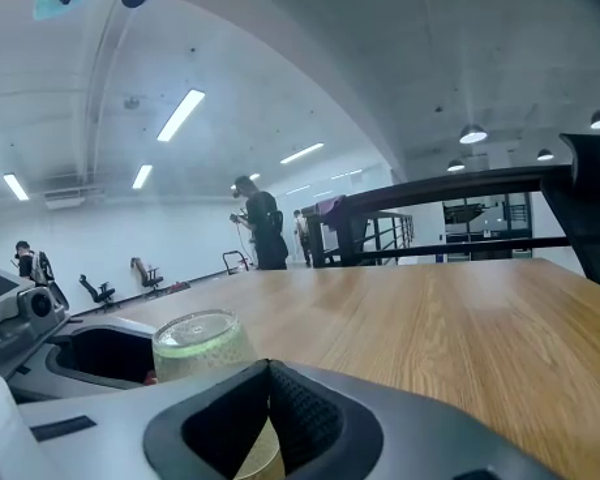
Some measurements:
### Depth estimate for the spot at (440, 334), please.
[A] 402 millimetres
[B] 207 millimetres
[B]

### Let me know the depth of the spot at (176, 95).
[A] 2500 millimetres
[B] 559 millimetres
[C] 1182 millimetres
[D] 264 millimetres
[A]

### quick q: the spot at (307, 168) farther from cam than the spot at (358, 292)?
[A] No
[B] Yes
[B]

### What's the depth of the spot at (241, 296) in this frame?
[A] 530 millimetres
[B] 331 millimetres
[A]

